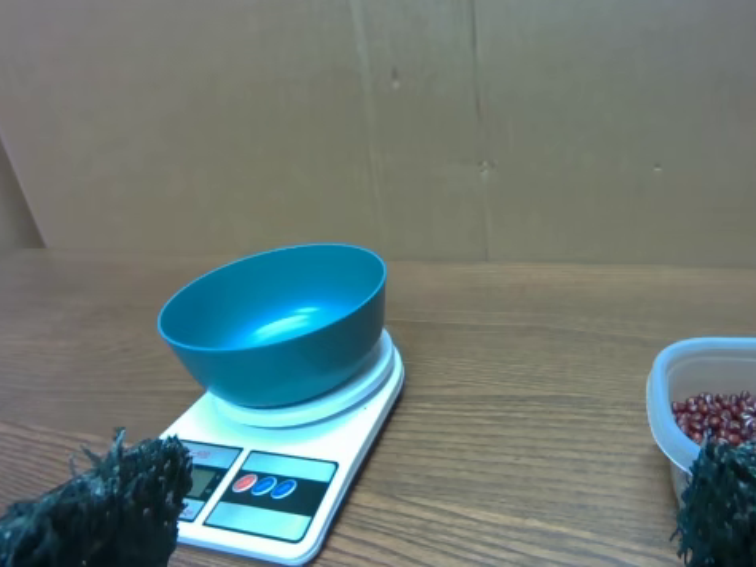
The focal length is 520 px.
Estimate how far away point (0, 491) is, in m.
0.369
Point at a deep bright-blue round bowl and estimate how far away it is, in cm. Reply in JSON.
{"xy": [272, 325], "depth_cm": 45.4}
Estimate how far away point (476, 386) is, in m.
0.422
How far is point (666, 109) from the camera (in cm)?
52.6
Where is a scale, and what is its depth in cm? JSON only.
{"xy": [279, 457], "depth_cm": 34.0}
